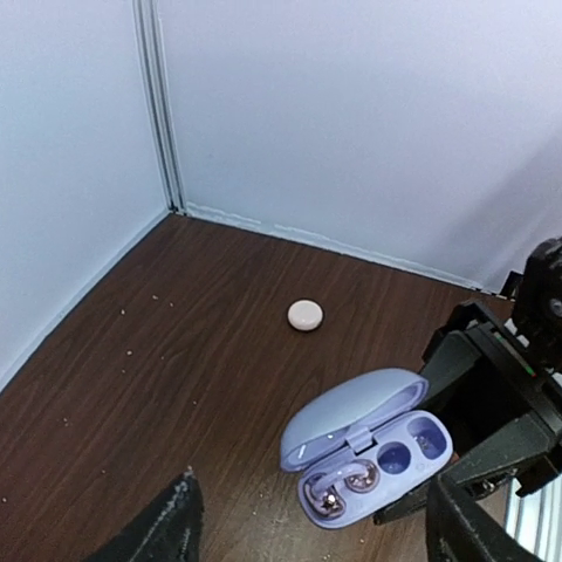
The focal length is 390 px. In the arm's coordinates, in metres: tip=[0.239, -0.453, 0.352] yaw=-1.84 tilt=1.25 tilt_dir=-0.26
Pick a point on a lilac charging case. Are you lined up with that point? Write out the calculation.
Lilac charging case: at (363, 420)
Going straight down, the gripper lands at: (314, 534)
Gap right in the picture ≈ 0.019 m
Gap up in the picture ≈ 0.041 m
Picture right, in the arm's axes = (cos(yaw), sin(yaw)) = (cos(-1.84), sin(-1.84)) = (-0.266, -0.964)
Picture up, in the arm's axes = (-sin(yaw), cos(yaw)) = (0.964, -0.266)
Move = gap right × picture right + gap up × picture up = 0.019 × (-0.266, -0.964) + 0.041 × (0.964, -0.266) = (0.034, -0.029) m
New position = tip + move = (0.239, -0.453) + (0.034, -0.029) = (0.273, -0.482) m
Length of the move = √(0.034² + (-0.029)²) = 0.045 m
Lined up (within 0.02 m)? 0.045 ≥ 0.02, so no
